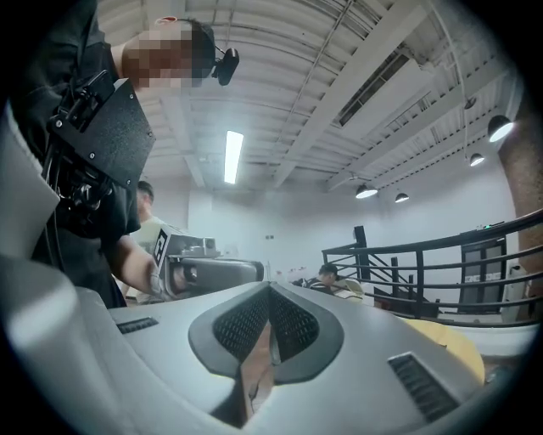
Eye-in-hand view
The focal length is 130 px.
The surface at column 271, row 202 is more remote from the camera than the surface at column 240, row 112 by 2.4 meters.
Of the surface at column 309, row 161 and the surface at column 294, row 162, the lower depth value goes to the surface at column 294, row 162.
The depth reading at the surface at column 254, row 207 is 4.3 meters.
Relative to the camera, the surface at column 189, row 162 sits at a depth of 2.5 meters.
